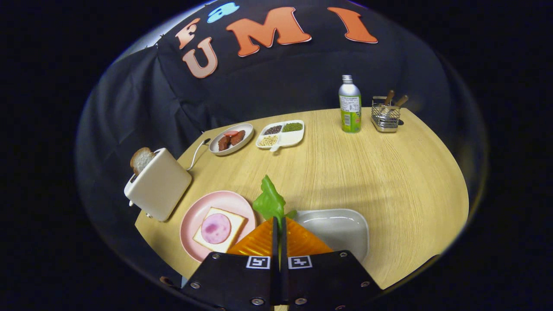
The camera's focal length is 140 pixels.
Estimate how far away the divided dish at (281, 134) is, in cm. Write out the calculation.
Real size ≈ 16.7 cm
Edges: (256, 141), (304, 129)
Size in pixels = √((304 − 256)² + (141 − 129)²) = 49 px
Depth = focal length × real size ÷ size in pixels = 140 × 16.7 ÷ 49 = 47.7 cm
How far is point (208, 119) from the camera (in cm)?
101.3
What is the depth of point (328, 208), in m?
0.237
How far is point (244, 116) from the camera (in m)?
0.852
